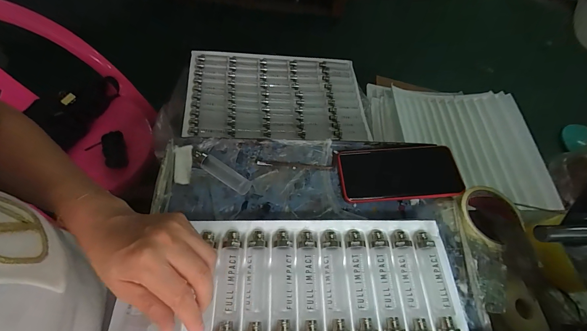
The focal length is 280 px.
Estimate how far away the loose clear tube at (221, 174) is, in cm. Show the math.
Opposite edges: (192, 152), (249, 190)
Real size ≈ 9.0 cm
Apparent size = √((249 − 192)² + (190 − 152)²) = 69 px
Depth = focal length × real size / apparent size = 280 × 9.0 / 69 = 36.5 cm
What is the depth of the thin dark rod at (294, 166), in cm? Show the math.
Opposite edges: (255, 162), (333, 167)
Real size ≈ 10.9 cm
Apparent size = √((333 − 255)² + (167 − 162)²) = 78 px
Depth = focal length × real size / apparent size = 280 × 10.9 / 78 = 39.1 cm
